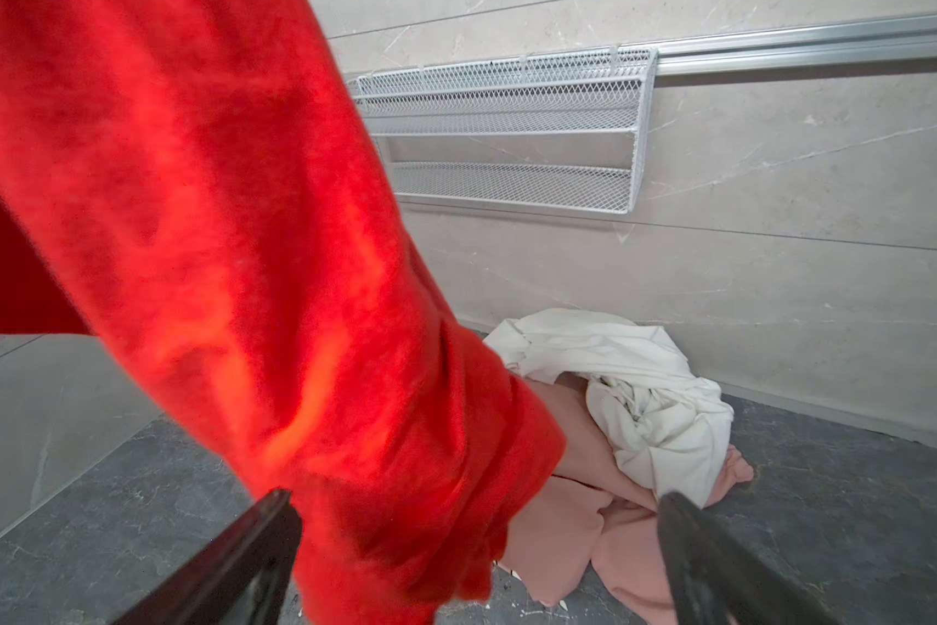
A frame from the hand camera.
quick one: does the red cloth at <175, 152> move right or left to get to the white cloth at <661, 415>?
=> Right
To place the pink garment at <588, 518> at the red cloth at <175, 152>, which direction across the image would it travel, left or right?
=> Left
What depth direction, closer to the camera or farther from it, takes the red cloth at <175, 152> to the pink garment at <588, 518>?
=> Farther
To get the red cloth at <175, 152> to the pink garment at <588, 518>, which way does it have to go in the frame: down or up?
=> Down
